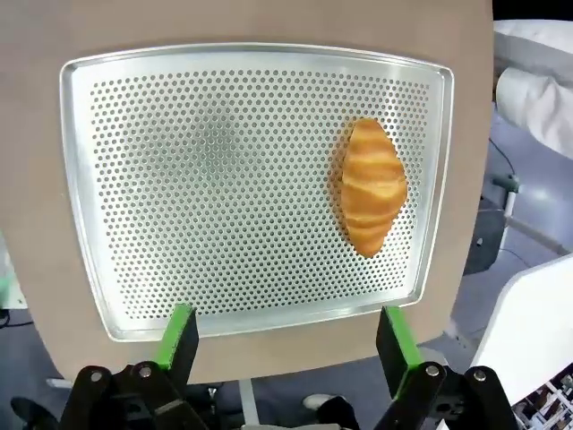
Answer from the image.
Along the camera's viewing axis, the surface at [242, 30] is 26 centimeters out.
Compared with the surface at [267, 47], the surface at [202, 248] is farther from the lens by 6 centimeters.
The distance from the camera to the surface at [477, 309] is 186 centimeters.
